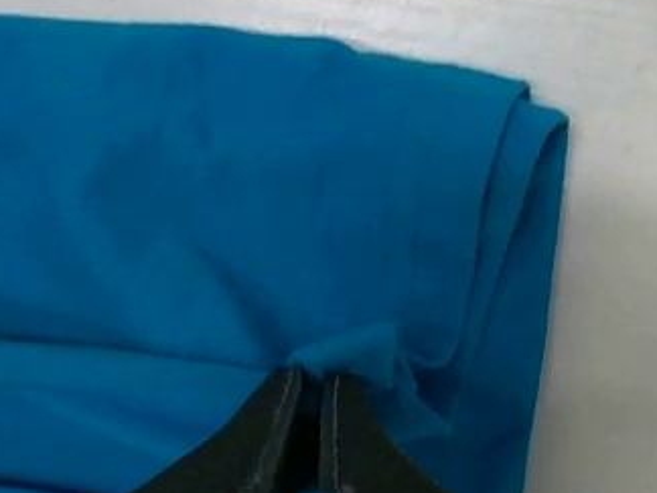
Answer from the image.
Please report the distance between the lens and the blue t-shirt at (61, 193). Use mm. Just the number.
182
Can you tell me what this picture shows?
A dark two-fingered gripper is at a bunched-up part of a folded blue cloth lying on a pale surface.
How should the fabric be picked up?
Pinch a fold and lift gently.
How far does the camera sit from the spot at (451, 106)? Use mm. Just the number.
163
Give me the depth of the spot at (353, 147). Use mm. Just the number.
168
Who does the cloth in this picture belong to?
The photo doesn't show anything that would tell me who owns the cloth.
